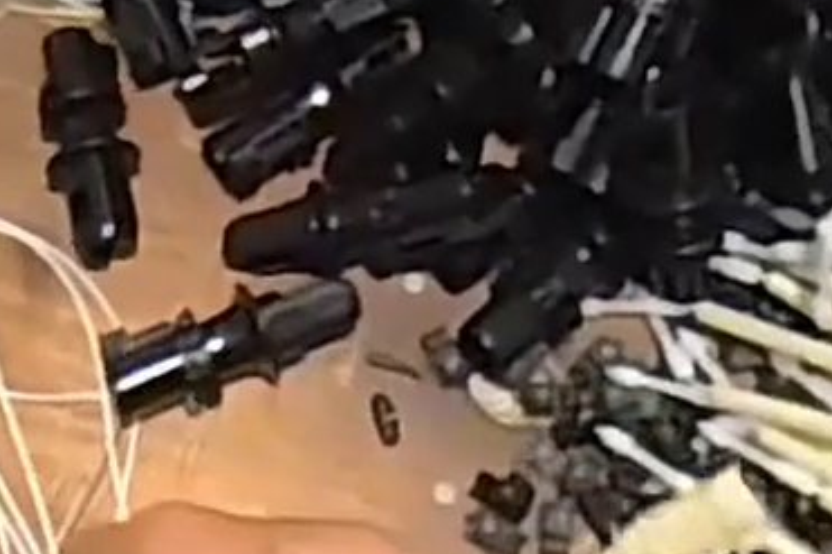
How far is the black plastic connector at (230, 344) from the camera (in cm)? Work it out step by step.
Endpoints: (106, 386), (361, 304)
Physical span: about 6.9 cm
Apparent span = sqrt((361 - 106)^2 + (386 - 304)^2) = 268 px
Focal length: about 1630 px
Distance from the camera = focal length * physical span / apparent span = 1630 * 6.9 / 268 = 42.0 cm
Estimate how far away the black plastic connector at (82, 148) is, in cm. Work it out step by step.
Endpoints: (69, 25), (103, 271)
Physical span: about 6.8 cm
Apparent span = sqrt((103 - 69)^2 + (271 - 25)^2) = 248 px
Distance from the camera = focal length * physical span / apparent span = 1630 * 6.8 / 248 = 44.7 cm
